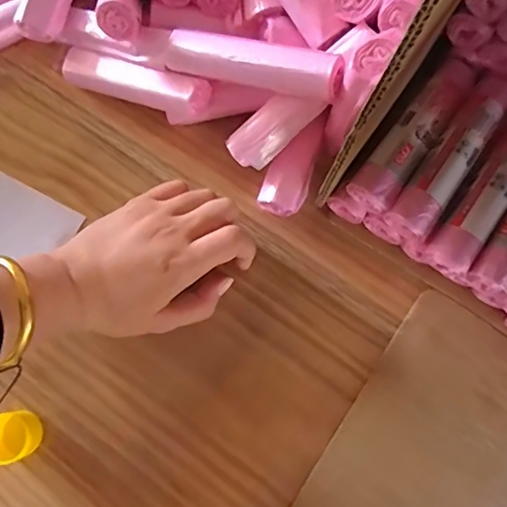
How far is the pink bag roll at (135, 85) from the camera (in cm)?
38.6
